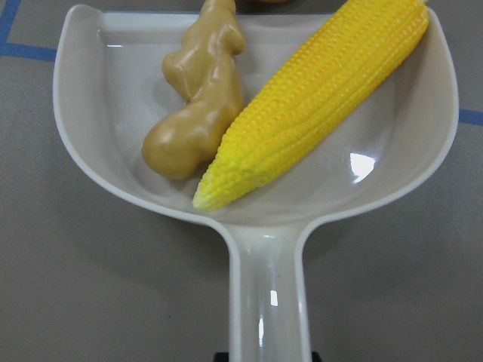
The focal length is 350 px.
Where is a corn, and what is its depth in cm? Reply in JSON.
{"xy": [367, 38], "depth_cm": 20.2}
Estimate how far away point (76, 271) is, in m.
0.207
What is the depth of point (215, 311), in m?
0.205
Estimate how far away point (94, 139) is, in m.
0.205
